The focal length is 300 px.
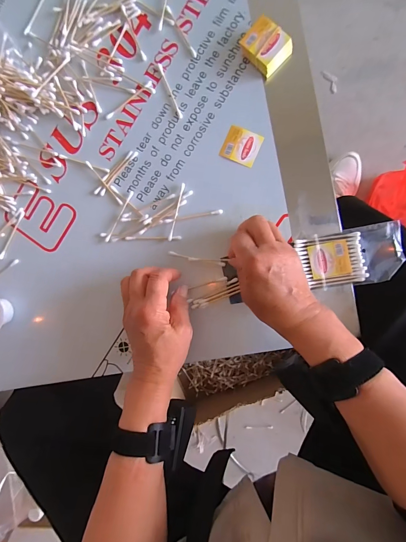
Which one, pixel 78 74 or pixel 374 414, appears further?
pixel 78 74

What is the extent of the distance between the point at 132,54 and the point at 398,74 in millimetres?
733

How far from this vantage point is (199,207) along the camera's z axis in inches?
14.64

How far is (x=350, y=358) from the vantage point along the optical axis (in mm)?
266

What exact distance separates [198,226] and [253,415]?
2.102ft

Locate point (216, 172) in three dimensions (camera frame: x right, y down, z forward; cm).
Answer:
(1.7, -12.2, 36.9)

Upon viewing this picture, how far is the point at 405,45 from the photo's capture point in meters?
0.741

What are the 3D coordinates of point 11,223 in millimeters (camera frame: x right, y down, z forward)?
(-262, -65, 405)

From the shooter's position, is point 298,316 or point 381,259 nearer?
point 298,316

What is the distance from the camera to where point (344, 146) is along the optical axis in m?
0.783

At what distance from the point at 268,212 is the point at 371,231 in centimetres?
11.8

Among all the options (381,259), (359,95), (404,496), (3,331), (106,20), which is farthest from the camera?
(359,95)

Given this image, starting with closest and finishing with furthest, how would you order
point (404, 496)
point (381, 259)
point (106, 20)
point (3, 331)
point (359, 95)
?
1. point (404, 496)
2. point (381, 259)
3. point (106, 20)
4. point (3, 331)
5. point (359, 95)

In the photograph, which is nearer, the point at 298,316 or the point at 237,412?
the point at 298,316

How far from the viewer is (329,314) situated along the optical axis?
0.296 meters

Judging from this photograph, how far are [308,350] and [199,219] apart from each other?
7.72 inches

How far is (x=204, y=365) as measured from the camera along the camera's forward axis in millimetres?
791

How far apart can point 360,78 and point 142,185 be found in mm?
723

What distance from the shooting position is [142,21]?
375 mm

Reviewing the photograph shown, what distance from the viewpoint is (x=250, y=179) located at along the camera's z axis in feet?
1.193

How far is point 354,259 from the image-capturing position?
0.343 m

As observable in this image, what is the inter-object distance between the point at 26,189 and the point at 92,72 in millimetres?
175

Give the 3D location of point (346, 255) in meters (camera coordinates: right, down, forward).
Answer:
(0.165, -0.018, 0.342)
